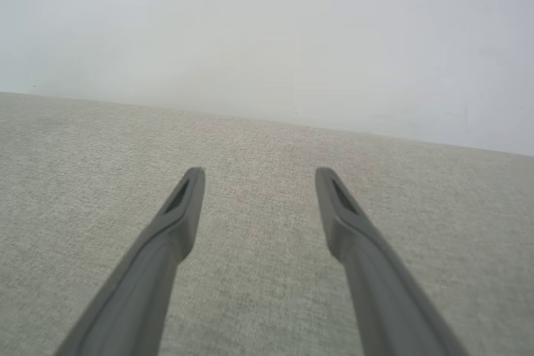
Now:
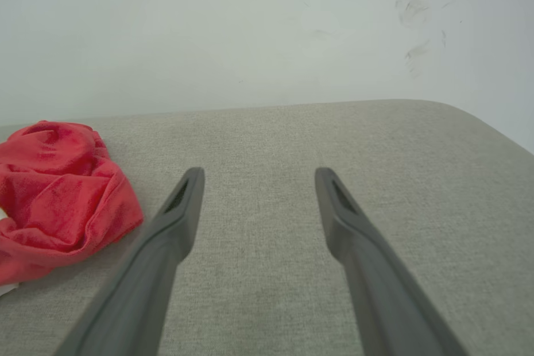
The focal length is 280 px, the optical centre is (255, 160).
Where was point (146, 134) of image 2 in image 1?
[256, 149]
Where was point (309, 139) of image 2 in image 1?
[523, 219]
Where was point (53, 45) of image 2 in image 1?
[160, 20]
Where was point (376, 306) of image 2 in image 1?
on the gripper
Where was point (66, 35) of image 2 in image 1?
[176, 11]
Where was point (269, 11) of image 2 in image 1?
[431, 13]
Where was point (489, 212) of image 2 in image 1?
out of view
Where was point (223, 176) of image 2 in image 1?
hidden
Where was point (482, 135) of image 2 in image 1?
out of view
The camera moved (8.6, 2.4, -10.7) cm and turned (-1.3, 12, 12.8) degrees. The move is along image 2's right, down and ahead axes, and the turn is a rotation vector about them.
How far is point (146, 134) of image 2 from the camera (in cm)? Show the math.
In image 1: (256, 149)
Lens distortion: small
Without the rotation = (256, 149) rotated by (1.3, -12, -12.8) degrees = (194, 149)
Shift in x = 194 − 146 = 48 px
Pixels from centre = 194 − 255 = -61 px
Depth = (focal length × move right − pixels from centre × move ahead) ÷ shift = (280 × 8.6 − (-61) × (-10.7)) ÷ 48 = (2408 − 652.7) ÷ 48 = 1755.3 ÷ 48 = 36.6 cm
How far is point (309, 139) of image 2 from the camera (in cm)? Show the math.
In image 1: (523, 219)
Lens distortion: too large to triangulate
Depth ≈ 33.1 cm
